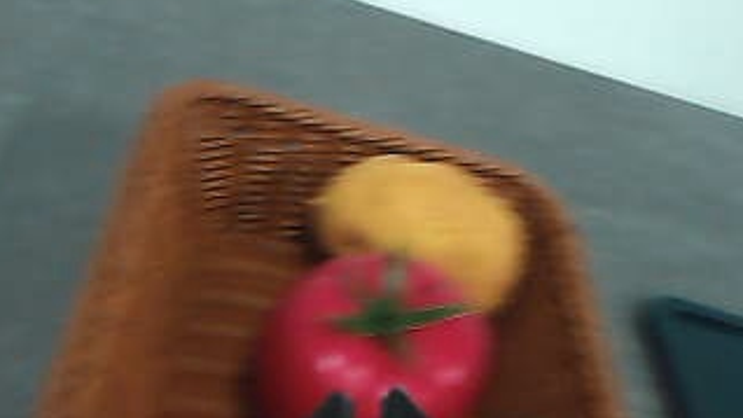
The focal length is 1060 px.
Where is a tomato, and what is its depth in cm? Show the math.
Position in the image: (367, 325)
Edge pixels: (275, 313), (471, 411)
Size in pixels = √((471 - 275)² + (411 - 313)²) = 219 px
True size ≈ 7.6 cm
Depth = focal length · true size / size in pixels = 1060 · 7.6 / 219 = 36.8 cm
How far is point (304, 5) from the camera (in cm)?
73.7
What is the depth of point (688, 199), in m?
0.686
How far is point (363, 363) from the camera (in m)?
0.348
